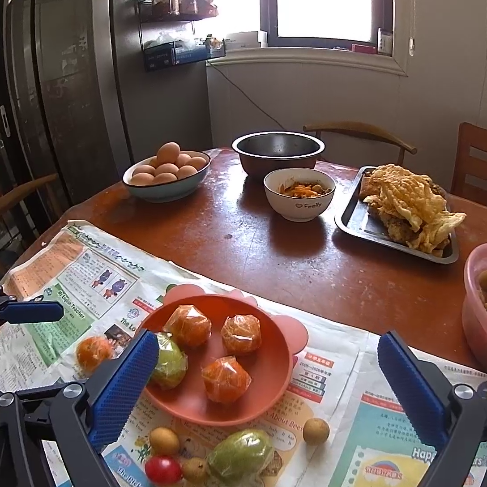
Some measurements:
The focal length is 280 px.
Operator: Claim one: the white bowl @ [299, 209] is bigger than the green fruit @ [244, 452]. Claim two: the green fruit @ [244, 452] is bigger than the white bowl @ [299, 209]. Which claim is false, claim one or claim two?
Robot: claim two
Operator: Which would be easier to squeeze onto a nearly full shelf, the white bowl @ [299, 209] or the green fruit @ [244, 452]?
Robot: the green fruit
